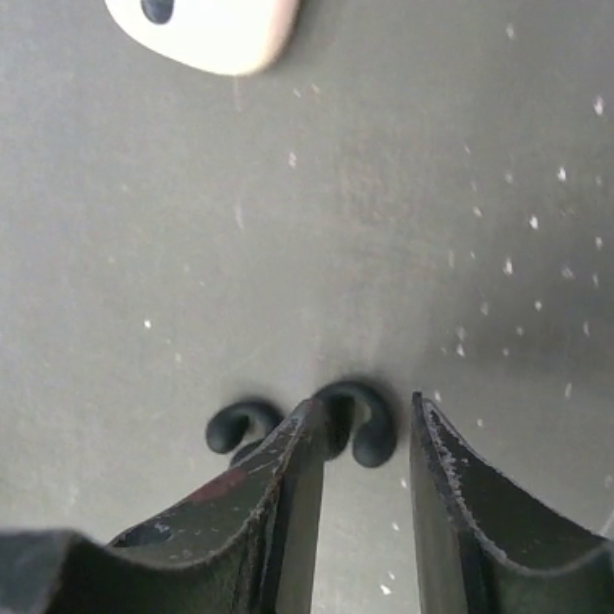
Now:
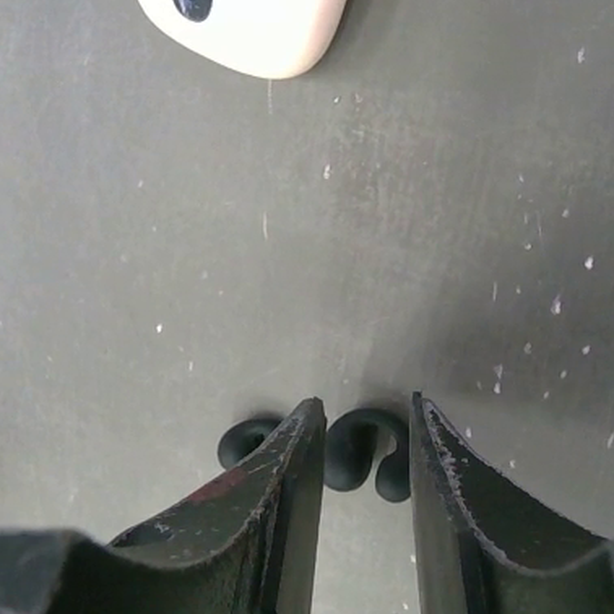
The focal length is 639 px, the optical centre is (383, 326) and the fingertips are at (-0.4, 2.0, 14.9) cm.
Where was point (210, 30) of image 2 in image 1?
[174, 31]
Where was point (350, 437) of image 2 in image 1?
[327, 409]
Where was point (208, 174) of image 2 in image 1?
[185, 172]
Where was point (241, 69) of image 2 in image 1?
[207, 68]
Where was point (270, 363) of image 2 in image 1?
[251, 347]
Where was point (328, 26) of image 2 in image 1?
[284, 23]
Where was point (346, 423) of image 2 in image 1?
[323, 396]
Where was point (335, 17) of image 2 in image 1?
[290, 14]
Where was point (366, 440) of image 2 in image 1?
[343, 411]
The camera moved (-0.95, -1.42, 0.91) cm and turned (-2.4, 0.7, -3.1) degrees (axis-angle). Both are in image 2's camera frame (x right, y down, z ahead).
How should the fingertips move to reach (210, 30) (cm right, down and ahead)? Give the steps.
In image 1: (174, 31)
Lens distortion: small
With the camera's turn undone = (174, 31) rotated by (2.4, -0.7, 3.1) degrees = (178, -15)
Shift in y = -15 - 30 = -45 px
Pixels from centre = -15 - 326 = -341 px
Depth = (focal length * move down - pixels from centre * move ahead) / shift = (639 * (-1.42) - (-341) * 0.91) / (-45) = (-907.38 - (-310.31)) / (-45) = -597.07 / (-45) = 13.3 cm
Right of the camera = (x - centre x) * depth / focal length = (210 - 383) * 13.3 / 639 = -3.6 cm
Down from the camera = (y - centre y) * depth / focal length = (30 - 326) * 13.3 / 639 = -6.2 cm
From the fingertips = (right, down, depth) - fingertips = (-3.6, -6.2, 13.3) - (-0.4, 2.0, 14.9) = (-3.2, -8.2, -1.6) cm
Would the fingertips close on that exact spot? no
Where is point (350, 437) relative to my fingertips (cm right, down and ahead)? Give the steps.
In image 1: (327, 409)
Lens distortion: small
With the camera's turn undone = (327, 409) rotated by (2.4, -0.7, 3.1) degrees = (316, 379)
Shift in y = 379 - 437 = -58 px
Pixels from centre = 379 - 326 = 53 px
Depth = (focal length * move down - pixels from centre * move ahead) / shift = (639 * (-1.42) - 53 * 0.91) / (-58) = (-907.38 - 48.23) / (-58) = -955.61 / (-58) = 16.5 cm
Right of the camera = (x - centre x) * depth / focal length = (350 - 383) * 16.5 / 639 = -0.9 cm
Down from the camera = (y - centre y) * depth / focal length = (437 - 326) * 16.5 / 639 = 2.9 cm
From the fingertips = (right, down, depth) - fingertips = (-0.9, 2.9, 16.5) - (-0.4, 2.0, 14.9) = (-0.5, 0.9, 1.6) cm
Would the fingertips close on that exact spot? maybe
